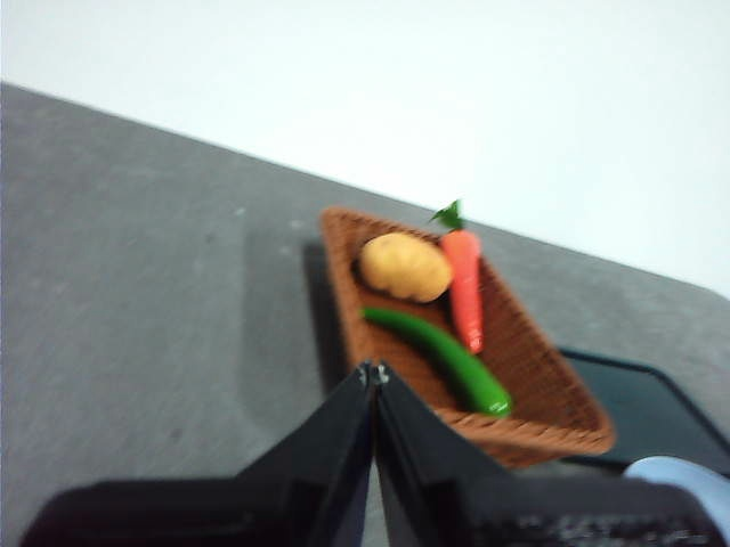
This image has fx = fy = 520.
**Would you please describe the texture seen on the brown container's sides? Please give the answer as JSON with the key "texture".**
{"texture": "woven"}

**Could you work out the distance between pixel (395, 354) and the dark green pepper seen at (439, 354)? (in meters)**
0.037 m

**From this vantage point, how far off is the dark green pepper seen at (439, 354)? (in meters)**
0.432 m

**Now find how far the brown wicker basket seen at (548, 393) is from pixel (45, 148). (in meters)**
0.545 m

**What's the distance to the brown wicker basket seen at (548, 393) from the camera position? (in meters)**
0.416 m

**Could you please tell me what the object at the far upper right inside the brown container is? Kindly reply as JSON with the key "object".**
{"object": "carrot"}

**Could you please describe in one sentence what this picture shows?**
A dark gripper points toward a brown woven basket on a grey surface, holding a carrot, a long green vegetable and a lumpy yellow-orange item, with a dark tray and a light blue rounded object partly visible at the right.

